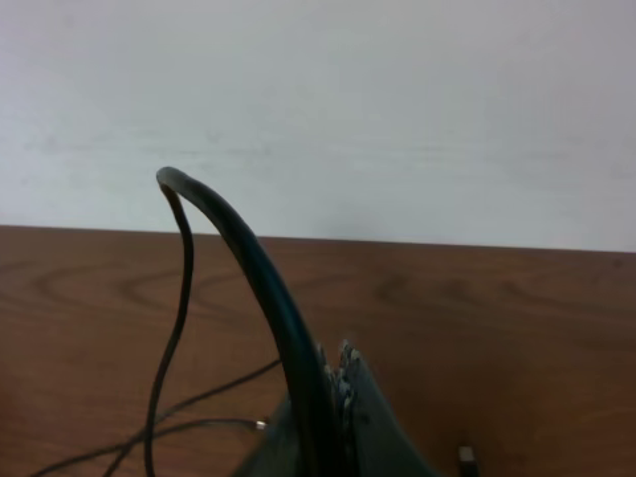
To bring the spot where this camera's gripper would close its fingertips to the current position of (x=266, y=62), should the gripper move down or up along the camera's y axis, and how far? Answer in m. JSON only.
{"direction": "up", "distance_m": 0.221}

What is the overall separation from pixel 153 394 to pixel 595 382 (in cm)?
47.5

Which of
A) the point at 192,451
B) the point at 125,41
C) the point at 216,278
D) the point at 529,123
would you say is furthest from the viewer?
the point at 216,278

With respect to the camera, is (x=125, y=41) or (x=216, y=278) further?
(x=216, y=278)

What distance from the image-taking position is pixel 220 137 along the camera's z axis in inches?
20.40

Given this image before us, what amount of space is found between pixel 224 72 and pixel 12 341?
39.6 centimetres

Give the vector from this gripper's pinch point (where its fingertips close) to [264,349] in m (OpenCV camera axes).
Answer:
(-0.062, 0.092, 0.399)

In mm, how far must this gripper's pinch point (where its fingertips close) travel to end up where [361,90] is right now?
425

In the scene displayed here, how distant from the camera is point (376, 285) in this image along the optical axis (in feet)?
1.844

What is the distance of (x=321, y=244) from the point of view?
2.018 feet

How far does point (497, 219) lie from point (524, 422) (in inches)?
10.19

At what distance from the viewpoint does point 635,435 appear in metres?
0.421

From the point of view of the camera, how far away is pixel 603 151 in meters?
0.498

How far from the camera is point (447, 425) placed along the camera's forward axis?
0.429 meters

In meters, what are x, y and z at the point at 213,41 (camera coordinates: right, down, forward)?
(-0.107, -0.204, 0.443)

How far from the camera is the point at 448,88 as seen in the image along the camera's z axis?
1.512 ft

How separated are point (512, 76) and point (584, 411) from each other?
358mm

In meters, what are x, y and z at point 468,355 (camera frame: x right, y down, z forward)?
(0.172, 0.134, 0.487)

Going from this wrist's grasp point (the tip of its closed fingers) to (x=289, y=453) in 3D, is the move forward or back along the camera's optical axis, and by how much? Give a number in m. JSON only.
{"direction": "back", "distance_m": 0.039}

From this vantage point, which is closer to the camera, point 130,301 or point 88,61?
point 88,61

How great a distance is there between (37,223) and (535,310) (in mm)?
706

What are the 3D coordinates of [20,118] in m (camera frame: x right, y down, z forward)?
(-0.359, -0.145, 0.518)

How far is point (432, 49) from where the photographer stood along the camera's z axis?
0.436m

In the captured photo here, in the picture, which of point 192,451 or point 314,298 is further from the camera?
point 314,298

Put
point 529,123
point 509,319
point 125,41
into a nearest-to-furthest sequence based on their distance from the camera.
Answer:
point 125,41, point 529,123, point 509,319

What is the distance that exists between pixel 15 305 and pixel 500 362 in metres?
0.589

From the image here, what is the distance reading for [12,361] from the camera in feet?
1.582
